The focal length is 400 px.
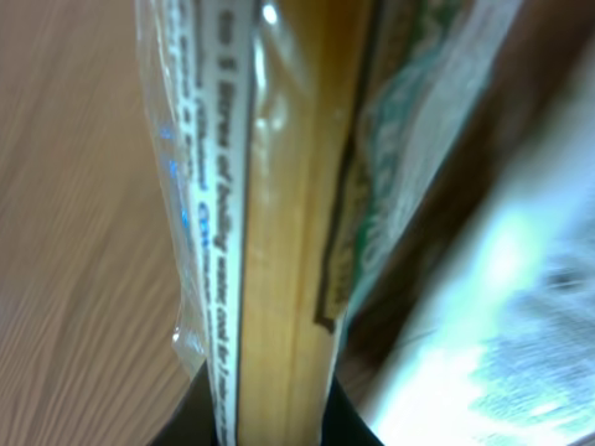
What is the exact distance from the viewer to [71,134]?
230 mm

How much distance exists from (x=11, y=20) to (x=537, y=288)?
308mm

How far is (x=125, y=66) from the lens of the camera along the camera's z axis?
0.672 feet

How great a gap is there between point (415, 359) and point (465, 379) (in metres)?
0.020

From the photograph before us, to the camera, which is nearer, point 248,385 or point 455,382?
point 248,385

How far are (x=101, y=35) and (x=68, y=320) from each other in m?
0.192

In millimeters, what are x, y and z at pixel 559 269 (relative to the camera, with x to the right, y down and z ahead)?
(95, 17, 153)

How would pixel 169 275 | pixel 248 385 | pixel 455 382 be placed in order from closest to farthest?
pixel 248 385
pixel 455 382
pixel 169 275

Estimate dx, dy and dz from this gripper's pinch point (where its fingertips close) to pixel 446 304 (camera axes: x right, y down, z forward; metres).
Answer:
(0.069, -0.001, 0.075)

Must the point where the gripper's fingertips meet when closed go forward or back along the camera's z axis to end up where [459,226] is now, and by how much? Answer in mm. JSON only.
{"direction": "forward", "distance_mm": 72}

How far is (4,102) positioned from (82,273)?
12.3cm

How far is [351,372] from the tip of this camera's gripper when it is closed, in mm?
116

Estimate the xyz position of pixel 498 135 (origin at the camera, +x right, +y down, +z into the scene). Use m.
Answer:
(0.075, -0.033, 0.156)

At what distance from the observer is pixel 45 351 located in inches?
11.55

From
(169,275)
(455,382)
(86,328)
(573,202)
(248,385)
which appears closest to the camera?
(248,385)

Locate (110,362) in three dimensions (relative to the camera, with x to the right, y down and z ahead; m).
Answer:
(-0.128, 0.096, 0.265)

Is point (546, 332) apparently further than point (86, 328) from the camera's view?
No

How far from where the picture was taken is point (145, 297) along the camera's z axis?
238mm

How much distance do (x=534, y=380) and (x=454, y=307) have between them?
40mm

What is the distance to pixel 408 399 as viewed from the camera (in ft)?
0.605

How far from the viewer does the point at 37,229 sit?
263 mm

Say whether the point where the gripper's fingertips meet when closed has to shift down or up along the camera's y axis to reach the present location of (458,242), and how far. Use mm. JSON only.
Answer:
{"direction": "up", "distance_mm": 27}

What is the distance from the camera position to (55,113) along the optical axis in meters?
0.231

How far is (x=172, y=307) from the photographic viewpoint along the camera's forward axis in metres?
0.232

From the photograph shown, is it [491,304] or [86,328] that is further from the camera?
[86,328]

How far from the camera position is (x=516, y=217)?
0.155 metres

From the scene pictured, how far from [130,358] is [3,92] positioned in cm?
19.3
